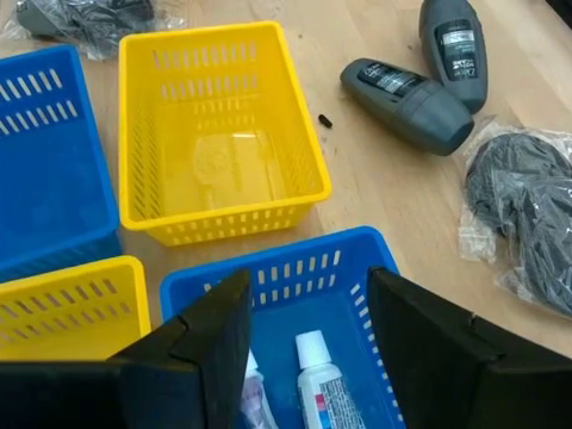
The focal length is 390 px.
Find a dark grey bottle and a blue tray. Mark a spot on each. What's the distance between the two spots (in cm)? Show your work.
Dark grey bottle: pixel (414, 105), depth ≈ 26.7 cm
Blue tray: pixel (2, 213), depth ≈ 26.0 cm
Gap across the image ≈ 29.1 cm
Depth gap = 26.7 - 26.0 = 0.7 cm
Total distance = √(gap across the image² + depth gap²) = √(29.1² + 0.7²) = 29.1 cm
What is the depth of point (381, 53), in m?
0.351
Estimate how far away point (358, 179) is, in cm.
28.4
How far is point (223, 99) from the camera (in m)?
0.307
